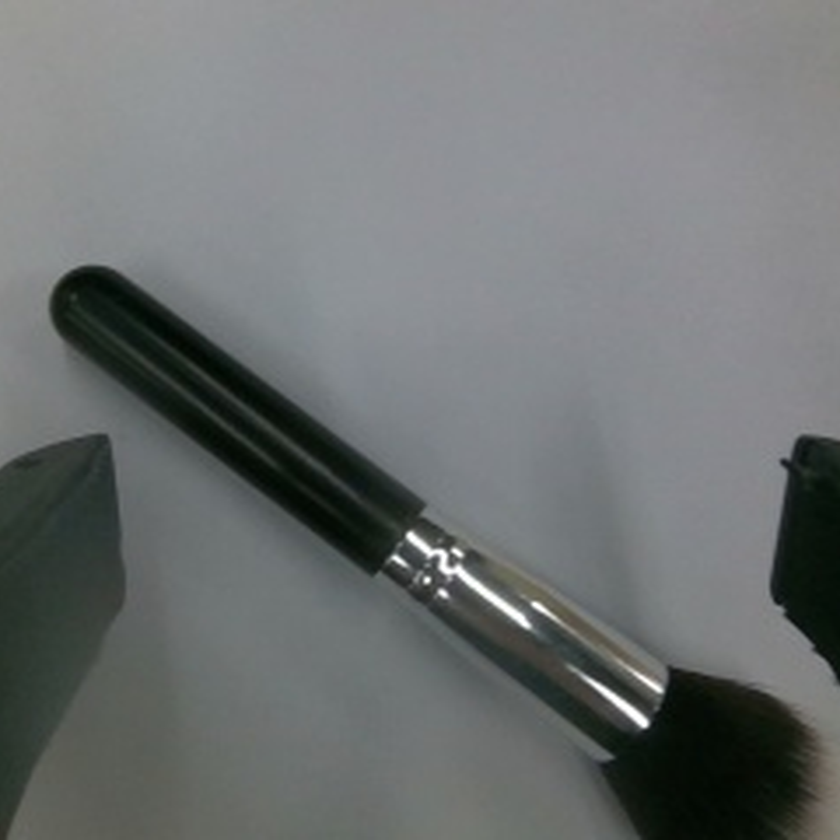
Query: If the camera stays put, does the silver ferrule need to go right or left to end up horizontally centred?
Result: left
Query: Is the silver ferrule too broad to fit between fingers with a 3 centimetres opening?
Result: no
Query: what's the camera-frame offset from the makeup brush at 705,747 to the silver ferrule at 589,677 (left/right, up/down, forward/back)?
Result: left by 1.8 centimetres, then up by 1.0 centimetres, then forward by 0.5 centimetres
